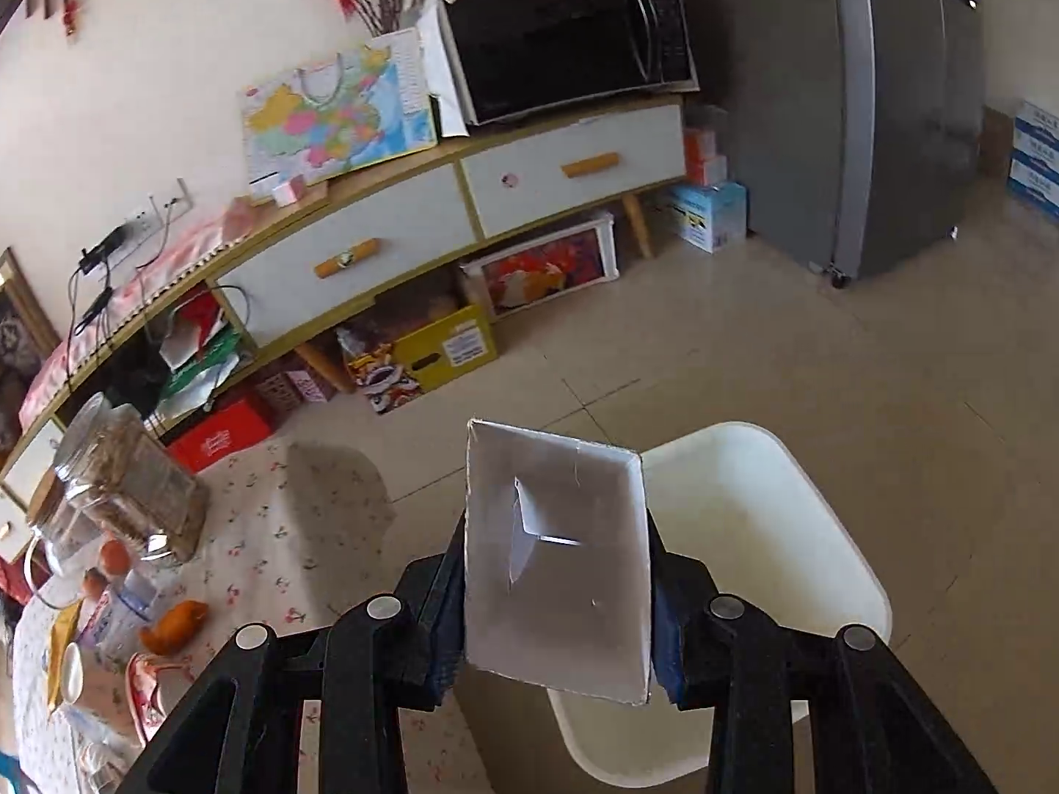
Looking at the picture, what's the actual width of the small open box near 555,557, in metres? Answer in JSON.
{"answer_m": 0.039}
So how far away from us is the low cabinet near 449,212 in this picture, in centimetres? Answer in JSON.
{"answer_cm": 73.9}
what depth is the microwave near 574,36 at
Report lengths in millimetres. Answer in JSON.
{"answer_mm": 572}
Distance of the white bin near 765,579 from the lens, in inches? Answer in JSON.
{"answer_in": 15.4}
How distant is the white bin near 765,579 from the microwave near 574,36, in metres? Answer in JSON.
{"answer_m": 0.841}
